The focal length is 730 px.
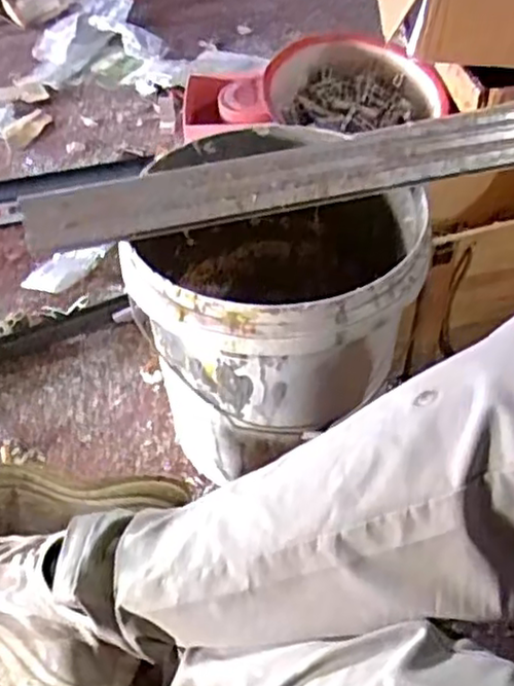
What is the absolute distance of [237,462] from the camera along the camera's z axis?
0.797 meters

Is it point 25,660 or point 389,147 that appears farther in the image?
point 389,147

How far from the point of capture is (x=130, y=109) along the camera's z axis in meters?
1.540

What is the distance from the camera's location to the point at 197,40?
186.6 cm

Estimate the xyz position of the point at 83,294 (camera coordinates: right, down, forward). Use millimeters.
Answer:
(-270, -76, 1129)

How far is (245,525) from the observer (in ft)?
1.708

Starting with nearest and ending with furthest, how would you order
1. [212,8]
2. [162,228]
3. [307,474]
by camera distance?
1. [307,474]
2. [162,228]
3. [212,8]

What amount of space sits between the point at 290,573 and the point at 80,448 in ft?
1.588

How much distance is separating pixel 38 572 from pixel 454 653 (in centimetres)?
35.0

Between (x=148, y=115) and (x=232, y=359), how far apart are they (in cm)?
104.2

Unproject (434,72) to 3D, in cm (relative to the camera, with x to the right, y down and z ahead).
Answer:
(28.9, -44.1, 118.1)

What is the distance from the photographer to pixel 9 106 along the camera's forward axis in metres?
1.590

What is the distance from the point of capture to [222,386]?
696mm

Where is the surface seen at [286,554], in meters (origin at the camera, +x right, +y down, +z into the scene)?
(0.020, 0.143, 0.496)

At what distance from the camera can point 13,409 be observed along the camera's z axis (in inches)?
37.56

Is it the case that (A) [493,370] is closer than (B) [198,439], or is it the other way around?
(A) [493,370]

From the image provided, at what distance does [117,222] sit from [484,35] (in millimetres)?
736

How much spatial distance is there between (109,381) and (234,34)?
1245mm

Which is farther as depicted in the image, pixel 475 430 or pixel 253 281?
pixel 253 281

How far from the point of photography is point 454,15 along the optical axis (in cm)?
105.2

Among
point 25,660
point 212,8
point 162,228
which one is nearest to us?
point 25,660

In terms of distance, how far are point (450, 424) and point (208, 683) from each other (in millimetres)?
253

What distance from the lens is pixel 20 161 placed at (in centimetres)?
143.6
